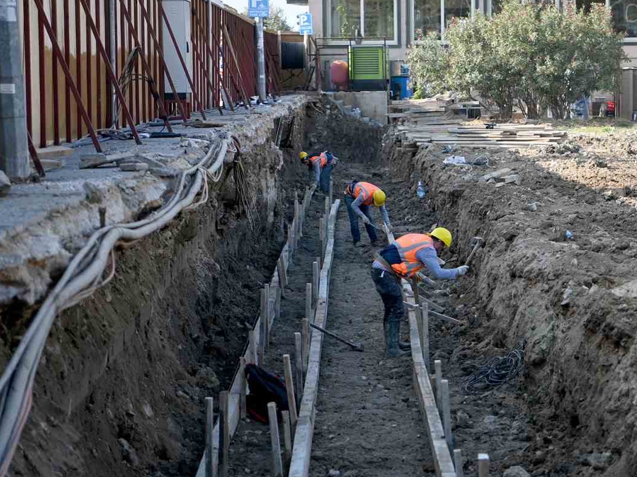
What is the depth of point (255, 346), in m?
9.977
